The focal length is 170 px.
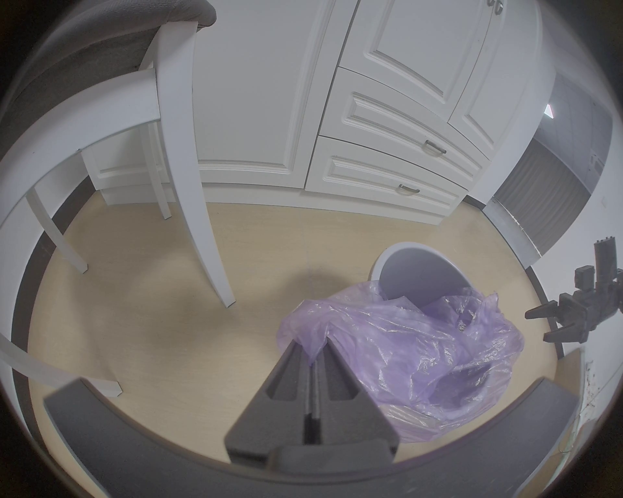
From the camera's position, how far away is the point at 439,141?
42.1 centimetres

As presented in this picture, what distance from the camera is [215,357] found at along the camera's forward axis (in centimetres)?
26.3

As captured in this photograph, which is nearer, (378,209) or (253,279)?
(253,279)

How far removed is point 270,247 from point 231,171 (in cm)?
25.3

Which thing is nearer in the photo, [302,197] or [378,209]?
[302,197]

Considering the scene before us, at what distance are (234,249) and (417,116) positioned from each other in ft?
2.135

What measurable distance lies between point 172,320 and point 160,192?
359mm

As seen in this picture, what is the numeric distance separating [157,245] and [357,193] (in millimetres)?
660

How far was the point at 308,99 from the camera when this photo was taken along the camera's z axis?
320mm

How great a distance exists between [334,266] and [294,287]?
135mm

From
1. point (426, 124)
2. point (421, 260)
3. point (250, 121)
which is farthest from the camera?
point (426, 124)

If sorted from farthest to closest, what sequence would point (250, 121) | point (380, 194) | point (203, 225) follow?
point (380, 194) > point (250, 121) > point (203, 225)

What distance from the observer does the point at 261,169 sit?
1.500ft

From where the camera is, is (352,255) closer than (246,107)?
No

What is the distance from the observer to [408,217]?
0.728m

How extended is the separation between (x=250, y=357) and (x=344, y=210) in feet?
1.871

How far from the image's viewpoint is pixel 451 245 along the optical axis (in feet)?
2.400

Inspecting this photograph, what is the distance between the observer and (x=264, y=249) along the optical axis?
455 mm

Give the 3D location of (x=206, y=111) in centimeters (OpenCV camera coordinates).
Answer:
(-25.3, -33.6, 29.2)

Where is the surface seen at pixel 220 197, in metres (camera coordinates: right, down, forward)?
(-0.306, -0.174, 0.510)

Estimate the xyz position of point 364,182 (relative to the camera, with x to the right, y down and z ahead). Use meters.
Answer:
(0.184, -0.233, 0.545)

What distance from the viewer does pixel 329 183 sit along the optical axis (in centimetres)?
52.9

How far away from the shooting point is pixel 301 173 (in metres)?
0.487
